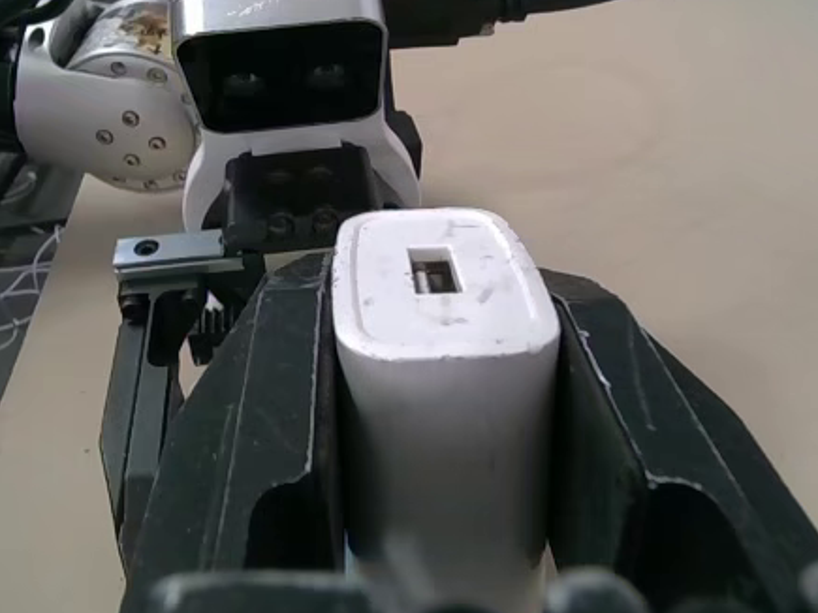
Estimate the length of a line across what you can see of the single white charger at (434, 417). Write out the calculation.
Real size ≈ 1.9 cm
Opposite edges: (349, 412), (550, 424)
Size in the image = √((550 − 349)² + (424 − 412)²) = 201 px
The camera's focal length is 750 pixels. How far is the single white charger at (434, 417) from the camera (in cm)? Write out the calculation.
Distance = focal length × real size / size in the image = 750 × 1.9 / 201 = 7.1 cm
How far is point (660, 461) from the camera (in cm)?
5.9
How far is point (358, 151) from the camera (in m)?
0.19
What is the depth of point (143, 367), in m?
0.15
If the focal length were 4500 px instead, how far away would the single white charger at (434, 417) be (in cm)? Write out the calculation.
Distance = focal length × real size / size in the image = 4500 × 1.9 / 201 = 42.5 cm
